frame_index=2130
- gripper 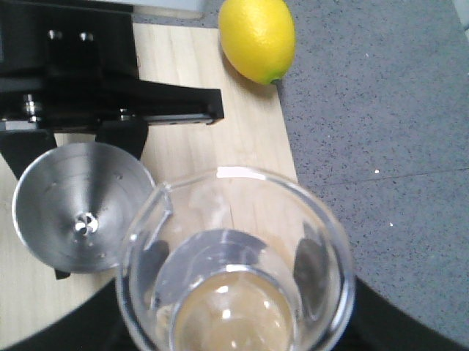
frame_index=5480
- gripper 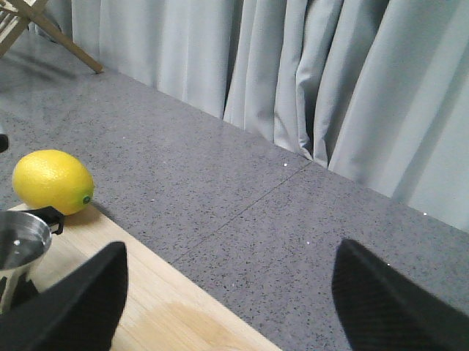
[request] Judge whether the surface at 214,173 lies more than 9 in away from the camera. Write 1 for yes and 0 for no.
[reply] 1
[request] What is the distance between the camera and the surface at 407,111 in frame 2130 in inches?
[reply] 17.1 in
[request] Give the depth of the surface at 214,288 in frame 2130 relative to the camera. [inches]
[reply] 3.3 in
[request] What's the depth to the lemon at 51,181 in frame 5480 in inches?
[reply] 13.6 in
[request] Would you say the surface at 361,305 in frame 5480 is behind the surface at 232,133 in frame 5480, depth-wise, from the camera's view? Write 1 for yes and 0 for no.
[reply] 0
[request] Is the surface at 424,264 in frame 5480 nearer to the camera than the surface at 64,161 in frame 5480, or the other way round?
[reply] The surface at 64,161 in frame 5480
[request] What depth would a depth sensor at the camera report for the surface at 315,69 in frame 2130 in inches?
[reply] 15.8 in
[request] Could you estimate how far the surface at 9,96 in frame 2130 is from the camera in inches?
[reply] 6.0 in
